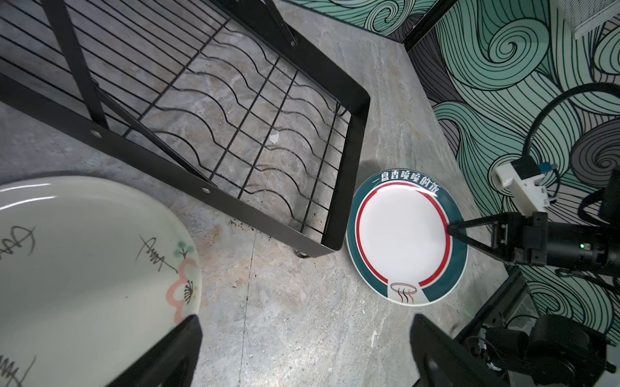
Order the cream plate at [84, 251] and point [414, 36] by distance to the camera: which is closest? the cream plate at [84, 251]
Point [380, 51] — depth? around 610 mm
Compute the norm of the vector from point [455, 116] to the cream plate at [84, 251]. around 865 mm
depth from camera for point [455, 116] around 674 mm
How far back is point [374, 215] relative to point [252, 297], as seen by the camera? around 102 mm
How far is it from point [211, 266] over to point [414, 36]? around 872 mm
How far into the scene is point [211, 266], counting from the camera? around 243 mm
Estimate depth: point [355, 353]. around 296 mm
